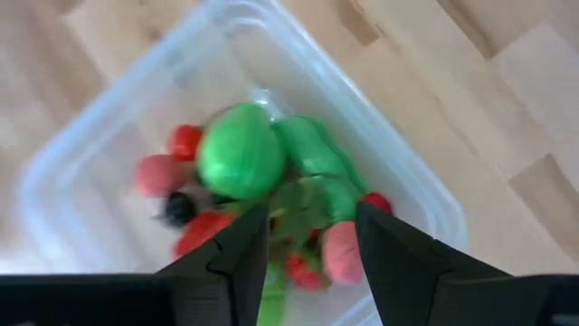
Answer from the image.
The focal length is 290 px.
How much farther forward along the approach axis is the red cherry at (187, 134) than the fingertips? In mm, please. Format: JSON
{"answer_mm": 72}

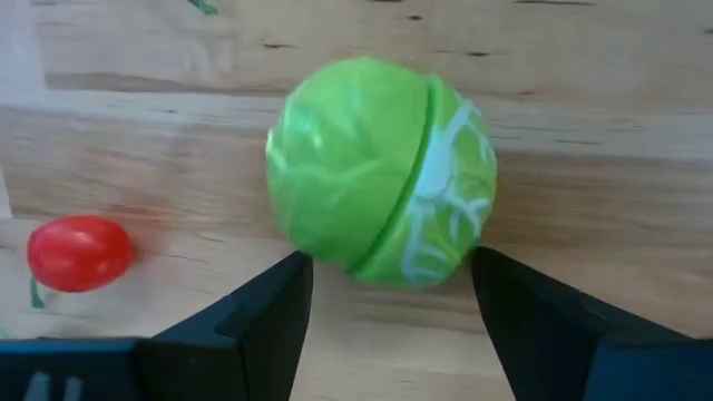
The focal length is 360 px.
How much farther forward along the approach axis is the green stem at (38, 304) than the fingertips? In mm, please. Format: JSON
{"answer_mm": 14}

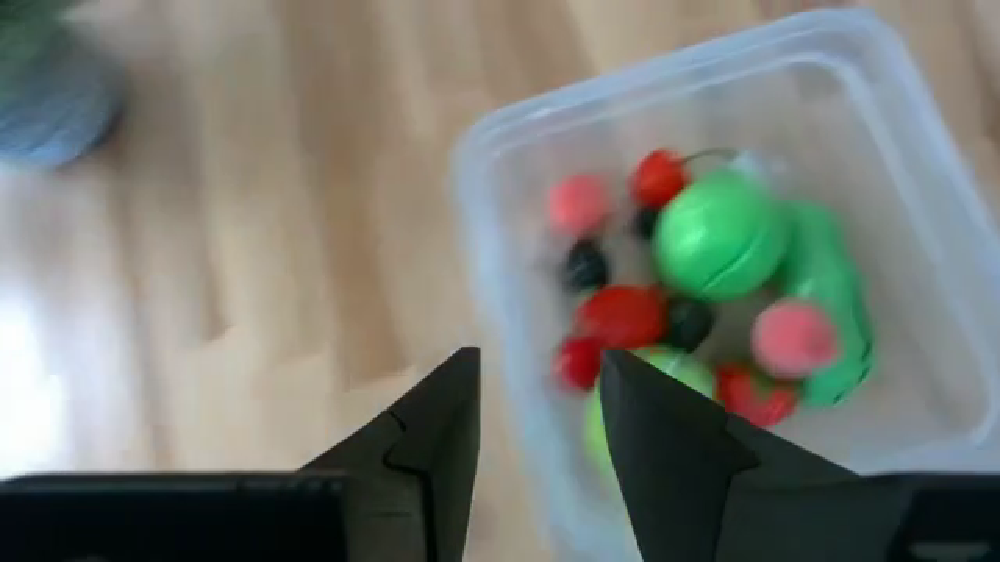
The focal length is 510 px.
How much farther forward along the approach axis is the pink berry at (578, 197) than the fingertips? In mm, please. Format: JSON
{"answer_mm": 130}

